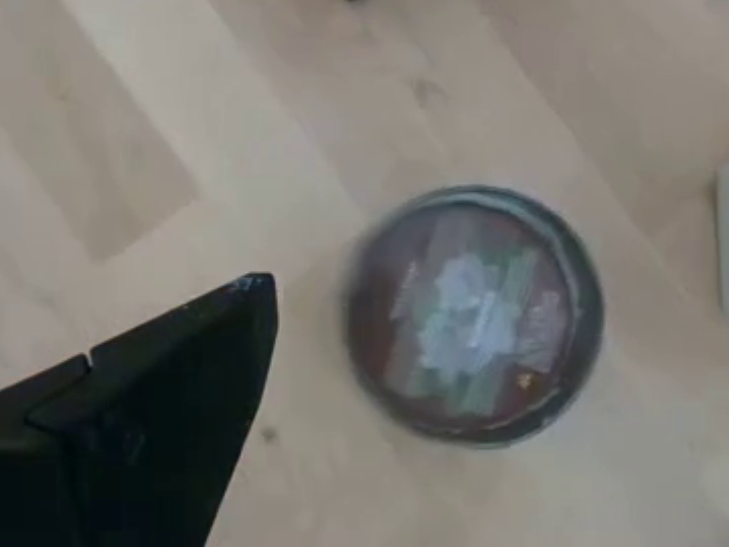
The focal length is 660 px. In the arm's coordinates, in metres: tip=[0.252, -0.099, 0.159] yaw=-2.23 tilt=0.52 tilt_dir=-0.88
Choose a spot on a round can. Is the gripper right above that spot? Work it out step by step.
Round can: pixel (476, 339)
Where the gripper would land: (448, 294)
Error right in the image ≈ 0.010 m
Error up in the image ≈ -0.014 m
Image right, in the arm's axes = (cos(yaw), sin(yaw)) = (cos(-2.23), sin(-2.23)) = (-0.612, -0.790)
Image up, in the arm's axes = (-sin(yaw), cos(yaw)) = (0.790, -0.612)
Move = error right · image right + error up · image up = 0.010 · (-0.612, -0.790) + (-0.014) · (0.790, -0.612) = (-0.017, 0.001) m
Goal = tip + move = (0.252, -0.099) + (-0.017, 0.001) = (0.235, -0.098) m
Distance to move = √((-0.017)² + 0.001²) = 0.017 m
Lined up (within 0.02 m)? 0.017 < 0.02, so yes
